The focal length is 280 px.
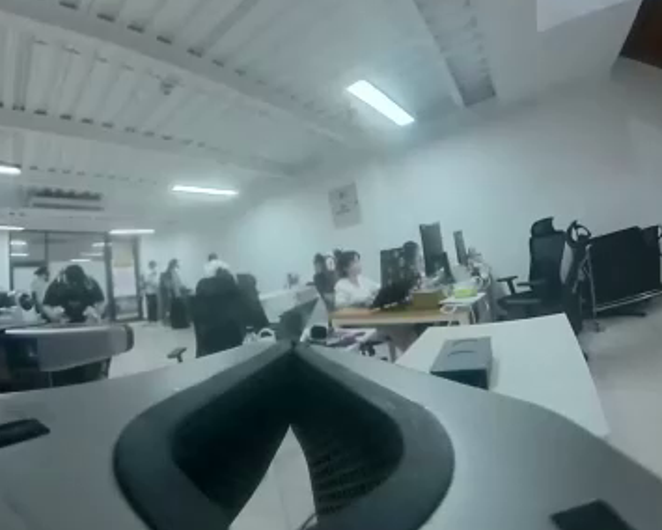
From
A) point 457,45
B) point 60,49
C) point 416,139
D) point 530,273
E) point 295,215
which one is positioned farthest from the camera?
point 295,215

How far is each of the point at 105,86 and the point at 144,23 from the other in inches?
45.00

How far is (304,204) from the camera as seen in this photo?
5620mm

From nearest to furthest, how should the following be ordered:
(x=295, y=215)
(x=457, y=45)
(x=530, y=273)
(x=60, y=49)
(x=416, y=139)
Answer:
(x=60, y=49)
(x=457, y=45)
(x=530, y=273)
(x=416, y=139)
(x=295, y=215)

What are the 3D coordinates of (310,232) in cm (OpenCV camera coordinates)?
(-40.8, -64.5, 560.4)

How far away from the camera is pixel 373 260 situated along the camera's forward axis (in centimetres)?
500.3

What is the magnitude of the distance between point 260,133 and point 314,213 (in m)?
1.953

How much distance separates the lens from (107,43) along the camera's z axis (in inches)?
56.22

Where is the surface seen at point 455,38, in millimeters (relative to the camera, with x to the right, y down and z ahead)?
(1602, -2578, 2534)

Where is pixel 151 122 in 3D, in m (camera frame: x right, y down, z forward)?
(-2.572, -1.957, 3.151)

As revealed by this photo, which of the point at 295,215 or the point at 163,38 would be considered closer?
the point at 163,38

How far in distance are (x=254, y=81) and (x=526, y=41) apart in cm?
321.4

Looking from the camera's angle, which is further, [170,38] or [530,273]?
[530,273]

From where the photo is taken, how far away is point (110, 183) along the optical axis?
4.780m

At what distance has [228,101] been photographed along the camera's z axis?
3.120m

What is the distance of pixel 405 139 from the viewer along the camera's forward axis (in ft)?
14.777

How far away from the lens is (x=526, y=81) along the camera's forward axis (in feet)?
9.876

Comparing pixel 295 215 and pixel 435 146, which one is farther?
pixel 295 215

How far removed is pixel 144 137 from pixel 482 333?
15.591ft

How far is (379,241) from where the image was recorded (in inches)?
194.01

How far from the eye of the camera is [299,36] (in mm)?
2224

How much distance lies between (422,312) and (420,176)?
2994 millimetres

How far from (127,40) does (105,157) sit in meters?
3.141
